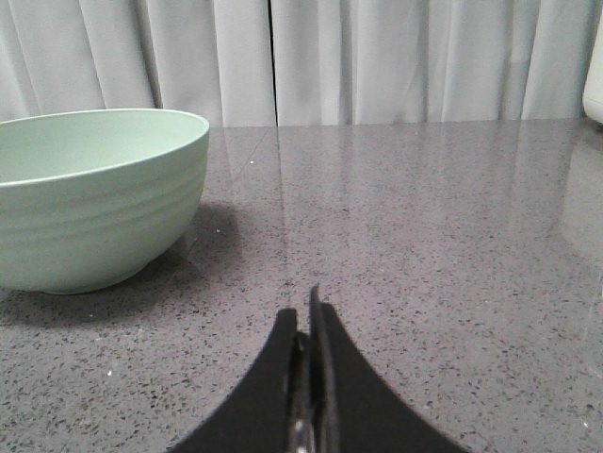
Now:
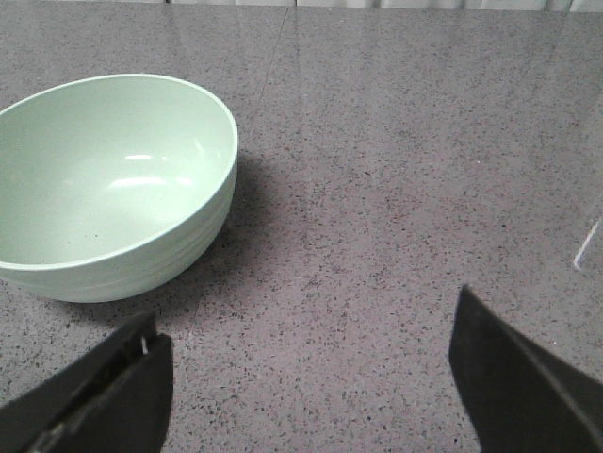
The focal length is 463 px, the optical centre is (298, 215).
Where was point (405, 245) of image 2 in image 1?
[389, 253]
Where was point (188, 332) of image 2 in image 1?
[138, 328]
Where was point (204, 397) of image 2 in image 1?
[148, 383]
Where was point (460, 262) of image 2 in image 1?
[450, 263]
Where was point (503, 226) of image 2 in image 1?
[491, 237]
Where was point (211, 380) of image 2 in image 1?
[159, 368]
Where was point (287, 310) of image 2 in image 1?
[258, 305]
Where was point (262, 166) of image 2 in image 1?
[238, 209]
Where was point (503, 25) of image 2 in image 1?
[463, 128]
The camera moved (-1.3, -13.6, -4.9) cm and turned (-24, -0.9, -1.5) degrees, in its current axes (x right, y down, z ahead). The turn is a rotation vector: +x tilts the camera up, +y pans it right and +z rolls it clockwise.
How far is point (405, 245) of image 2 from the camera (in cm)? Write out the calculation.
Match in image 1: (389, 253)
Lens distortion: small
Corrected for the turn = (389, 253) rotated by (24, 0.9, 1.5) degrees = (403, 55)
Parallax in y = 55 - 245 = -190 px
Pixels from centre = 55 - 215 = -160 px
Depth = (focal length * move down - pixels from centre * move ahead) / parallax = (463 * (-13.6) - (-160) * (-4.9)) / (-190) = (-6296.8 - 784) / (-190) = -7080.8 / (-190) = 37.3 cm
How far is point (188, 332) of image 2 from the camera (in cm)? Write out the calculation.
Match in image 1: (138, 328)
Lens distortion: small
Corrected for the turn = (138, 328) rotated by (24, 0.9, 1.5) degrees = (148, 127)
Parallax in y = 127 - 332 = -205 px
Pixels from centre = 127 - 215 = -88 px
Depth = (focal length * move down - pixels from centre * move ahead) / parallax = (463 * (-13.6) - (-88) * (-4.9)) / (-205) = (-6296.8 - 431.2) / (-205) = -6728 / (-205) = 32.8 cm
